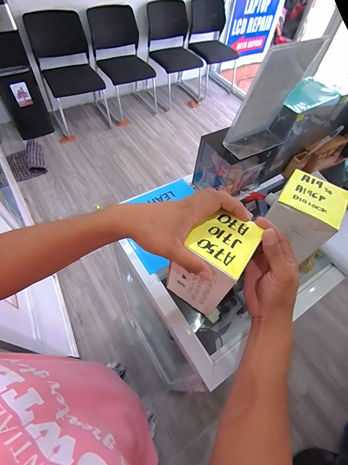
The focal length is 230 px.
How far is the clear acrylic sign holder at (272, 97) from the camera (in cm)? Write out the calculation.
Edge pixels: (301, 41), (242, 159)
Actual size ≈ 23.8 cm
Size in the image = √((301 − 242)² + (159 − 41)²) = 132 px
Depth = focal length × actual size ÷ size in the image = 230 × 23.8 ÷ 132 = 41.5 cm
